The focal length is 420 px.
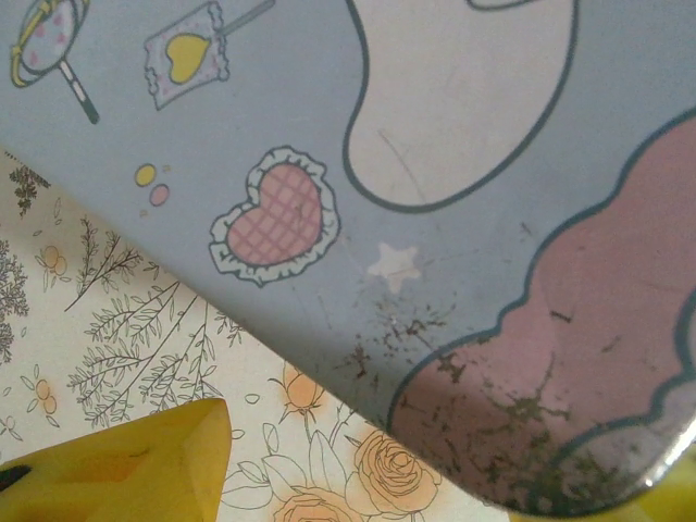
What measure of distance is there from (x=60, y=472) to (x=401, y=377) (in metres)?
0.056

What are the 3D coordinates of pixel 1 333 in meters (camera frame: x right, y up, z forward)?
(-0.171, -0.035, 0.204)

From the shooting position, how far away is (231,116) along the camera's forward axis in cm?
6.3

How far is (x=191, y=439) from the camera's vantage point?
77 mm

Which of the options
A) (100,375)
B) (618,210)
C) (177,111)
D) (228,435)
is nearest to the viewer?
(618,210)

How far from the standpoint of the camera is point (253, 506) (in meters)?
0.149

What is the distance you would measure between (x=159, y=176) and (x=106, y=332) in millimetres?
137

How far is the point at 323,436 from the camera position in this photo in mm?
137

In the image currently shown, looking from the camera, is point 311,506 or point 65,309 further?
point 65,309

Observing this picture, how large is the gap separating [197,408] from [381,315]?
2.04 inches

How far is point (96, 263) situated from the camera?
0.580 ft

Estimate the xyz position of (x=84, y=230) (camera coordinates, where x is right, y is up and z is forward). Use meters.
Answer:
(-0.114, 0.014, 0.179)

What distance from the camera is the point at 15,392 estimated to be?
20.1 cm

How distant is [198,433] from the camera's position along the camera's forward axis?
3.11 inches

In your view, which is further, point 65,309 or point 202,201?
point 65,309

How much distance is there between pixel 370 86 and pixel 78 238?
0.174m

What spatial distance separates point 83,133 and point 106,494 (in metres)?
0.058

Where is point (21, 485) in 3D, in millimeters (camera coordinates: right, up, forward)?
(-48, -33, 61)

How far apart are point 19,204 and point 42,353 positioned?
70 millimetres

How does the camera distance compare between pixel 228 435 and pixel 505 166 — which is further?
pixel 228 435

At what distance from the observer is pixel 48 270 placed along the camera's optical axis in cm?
18.9

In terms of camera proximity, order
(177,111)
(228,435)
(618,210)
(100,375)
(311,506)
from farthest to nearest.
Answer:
(100,375) > (311,506) > (228,435) > (177,111) > (618,210)

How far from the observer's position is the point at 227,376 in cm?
15.1
